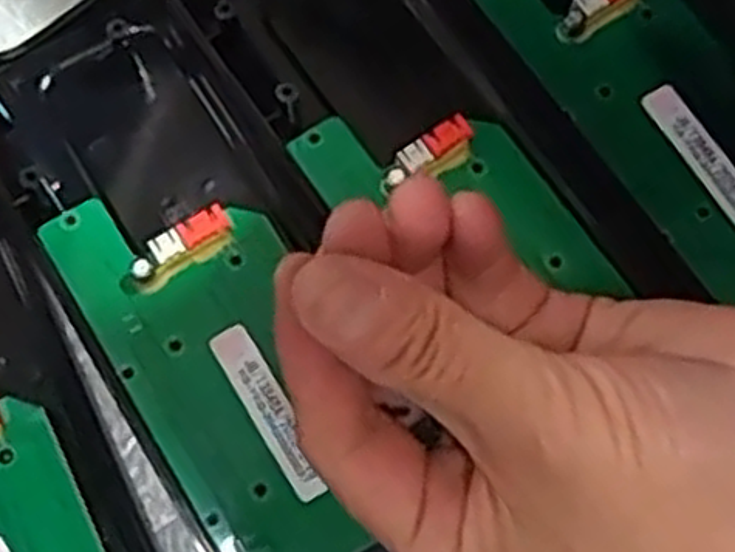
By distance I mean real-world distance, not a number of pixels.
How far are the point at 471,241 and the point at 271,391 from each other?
0.092 meters

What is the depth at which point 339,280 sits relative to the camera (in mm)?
179

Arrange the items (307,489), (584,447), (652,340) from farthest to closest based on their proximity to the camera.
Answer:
(307,489)
(652,340)
(584,447)

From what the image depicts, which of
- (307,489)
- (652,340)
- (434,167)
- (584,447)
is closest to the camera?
(584,447)

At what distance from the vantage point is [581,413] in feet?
0.596

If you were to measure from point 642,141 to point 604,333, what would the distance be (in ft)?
0.299

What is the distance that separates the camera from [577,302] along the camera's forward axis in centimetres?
23.2

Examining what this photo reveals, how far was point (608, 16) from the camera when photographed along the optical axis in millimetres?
303

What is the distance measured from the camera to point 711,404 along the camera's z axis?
0.183 meters

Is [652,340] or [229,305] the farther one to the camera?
[229,305]

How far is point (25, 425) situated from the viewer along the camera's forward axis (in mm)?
264

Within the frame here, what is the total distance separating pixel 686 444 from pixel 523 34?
0.517 ft

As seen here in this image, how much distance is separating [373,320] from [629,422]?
0.156 feet

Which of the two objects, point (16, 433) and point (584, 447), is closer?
point (584, 447)

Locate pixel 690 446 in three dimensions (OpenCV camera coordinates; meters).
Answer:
(0.056, 0.030, 0.181)

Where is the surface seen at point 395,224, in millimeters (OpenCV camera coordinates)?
(5, -9, 191)

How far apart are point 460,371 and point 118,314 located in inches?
4.92

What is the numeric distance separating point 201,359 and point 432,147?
84 mm

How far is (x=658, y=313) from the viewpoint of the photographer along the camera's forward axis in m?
0.223

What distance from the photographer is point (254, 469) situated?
265 millimetres

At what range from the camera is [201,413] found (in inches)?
10.62

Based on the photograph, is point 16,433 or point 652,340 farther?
point 16,433

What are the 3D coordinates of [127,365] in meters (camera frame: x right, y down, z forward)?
(-0.062, 0.023, 0.273)
